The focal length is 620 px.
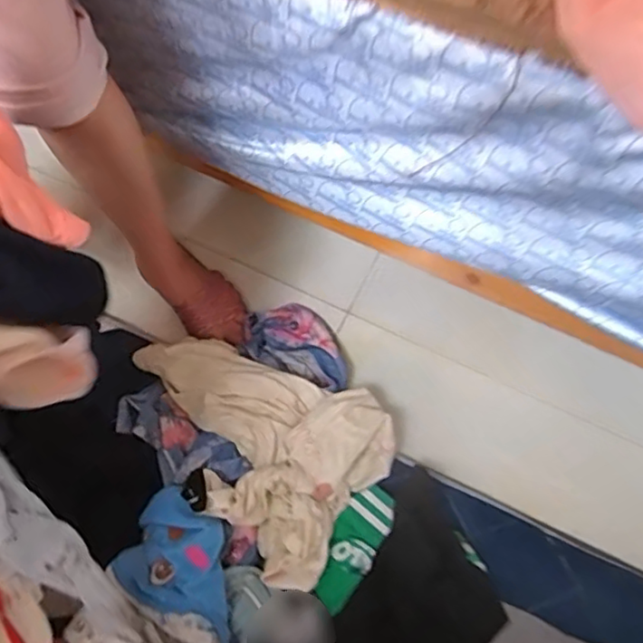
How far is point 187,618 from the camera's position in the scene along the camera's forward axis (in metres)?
0.64

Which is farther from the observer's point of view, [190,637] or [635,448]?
[635,448]

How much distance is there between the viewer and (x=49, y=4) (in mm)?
461

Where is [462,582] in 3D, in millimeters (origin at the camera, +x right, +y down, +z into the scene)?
(156, 290, 691)

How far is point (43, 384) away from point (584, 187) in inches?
16.72

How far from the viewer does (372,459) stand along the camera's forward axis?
744mm

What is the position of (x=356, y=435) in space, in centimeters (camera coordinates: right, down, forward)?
(4.0, 13.2, 72.3)

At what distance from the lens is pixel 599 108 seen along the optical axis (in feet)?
1.36

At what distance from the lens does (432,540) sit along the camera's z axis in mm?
693

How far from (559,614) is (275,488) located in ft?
1.13

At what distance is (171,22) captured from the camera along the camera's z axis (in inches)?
21.14

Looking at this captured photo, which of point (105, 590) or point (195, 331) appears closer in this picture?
point (105, 590)

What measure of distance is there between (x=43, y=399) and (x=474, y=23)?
401 mm

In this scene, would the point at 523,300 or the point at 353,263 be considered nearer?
the point at 523,300

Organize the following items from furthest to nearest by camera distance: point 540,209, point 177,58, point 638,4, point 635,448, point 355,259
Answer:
point 355,259, point 635,448, point 177,58, point 540,209, point 638,4

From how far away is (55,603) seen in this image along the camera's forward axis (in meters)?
0.72

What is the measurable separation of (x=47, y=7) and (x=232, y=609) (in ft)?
1.95

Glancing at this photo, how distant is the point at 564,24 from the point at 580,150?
0.10 metres

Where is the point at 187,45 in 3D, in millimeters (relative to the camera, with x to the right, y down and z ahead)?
(-120, -247, 557)

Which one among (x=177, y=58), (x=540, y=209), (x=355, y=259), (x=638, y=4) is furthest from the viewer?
(x=355, y=259)

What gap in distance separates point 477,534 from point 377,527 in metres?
0.12

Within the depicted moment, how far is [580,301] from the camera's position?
572mm

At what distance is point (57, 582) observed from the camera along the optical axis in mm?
568
